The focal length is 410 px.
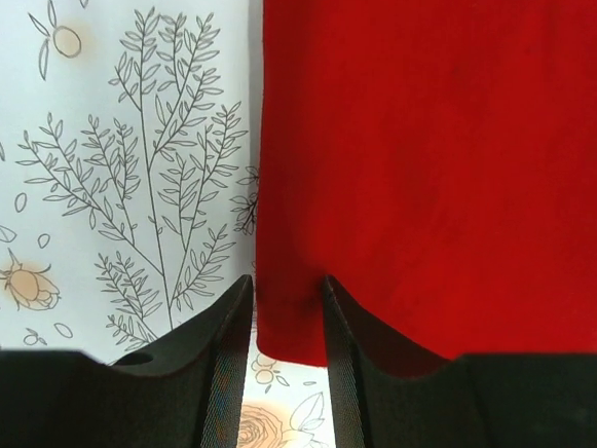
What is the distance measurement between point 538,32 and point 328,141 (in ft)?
0.253

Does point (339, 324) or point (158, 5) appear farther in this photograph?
point (158, 5)

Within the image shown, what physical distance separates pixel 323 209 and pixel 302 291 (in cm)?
3.4

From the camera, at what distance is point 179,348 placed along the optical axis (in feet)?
0.265

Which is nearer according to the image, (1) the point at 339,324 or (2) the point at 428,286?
(1) the point at 339,324

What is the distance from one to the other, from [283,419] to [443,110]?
15.5cm

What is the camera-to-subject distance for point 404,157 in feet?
0.472

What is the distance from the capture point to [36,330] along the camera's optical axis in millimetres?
157

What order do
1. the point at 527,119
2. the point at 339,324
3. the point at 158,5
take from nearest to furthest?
the point at 339,324
the point at 158,5
the point at 527,119

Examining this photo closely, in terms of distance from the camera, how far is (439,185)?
5.86 inches

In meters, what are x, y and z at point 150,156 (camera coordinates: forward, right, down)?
(0.139, -0.051, -0.023)

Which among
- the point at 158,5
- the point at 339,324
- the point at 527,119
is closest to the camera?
the point at 339,324

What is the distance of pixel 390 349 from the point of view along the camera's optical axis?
81 millimetres

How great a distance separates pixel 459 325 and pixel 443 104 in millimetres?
92

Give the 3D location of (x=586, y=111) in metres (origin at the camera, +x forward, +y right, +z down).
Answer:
(0.145, 0.102, -0.040)

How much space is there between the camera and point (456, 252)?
15.9 centimetres

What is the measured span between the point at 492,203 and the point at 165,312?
0.443 ft

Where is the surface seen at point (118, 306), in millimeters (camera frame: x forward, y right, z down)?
(158, -72, 33)

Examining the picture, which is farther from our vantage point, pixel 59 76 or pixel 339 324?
pixel 59 76

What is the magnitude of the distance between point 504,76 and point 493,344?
0.363 ft

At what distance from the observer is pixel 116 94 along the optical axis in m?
0.130

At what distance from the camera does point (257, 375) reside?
0.592 feet

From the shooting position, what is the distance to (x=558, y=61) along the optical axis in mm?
138
